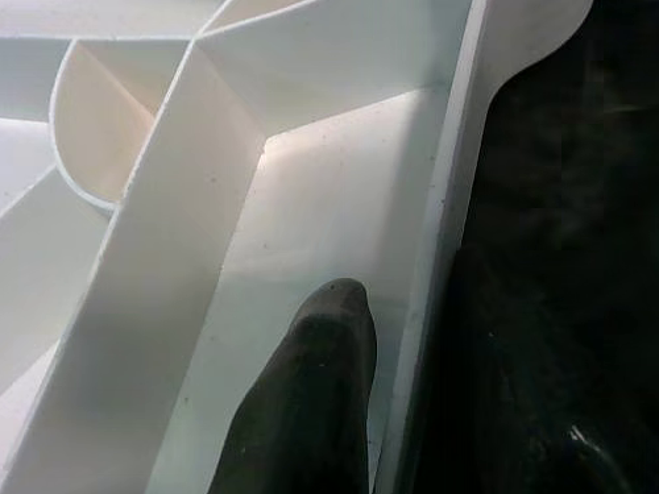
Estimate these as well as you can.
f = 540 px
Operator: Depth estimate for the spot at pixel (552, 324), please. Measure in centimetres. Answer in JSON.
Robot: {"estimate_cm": 7.6}
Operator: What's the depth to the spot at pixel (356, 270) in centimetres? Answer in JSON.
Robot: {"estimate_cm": 12.3}
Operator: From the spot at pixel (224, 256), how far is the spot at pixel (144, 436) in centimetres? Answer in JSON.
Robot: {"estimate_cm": 4.8}
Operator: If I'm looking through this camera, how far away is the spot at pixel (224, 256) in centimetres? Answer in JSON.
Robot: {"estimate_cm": 14.4}
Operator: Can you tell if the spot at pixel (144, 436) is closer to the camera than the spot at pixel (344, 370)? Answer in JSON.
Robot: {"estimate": false}
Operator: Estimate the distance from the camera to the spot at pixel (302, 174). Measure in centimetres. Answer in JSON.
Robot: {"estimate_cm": 14.5}
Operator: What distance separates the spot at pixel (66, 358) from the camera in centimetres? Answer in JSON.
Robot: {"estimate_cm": 10.3}
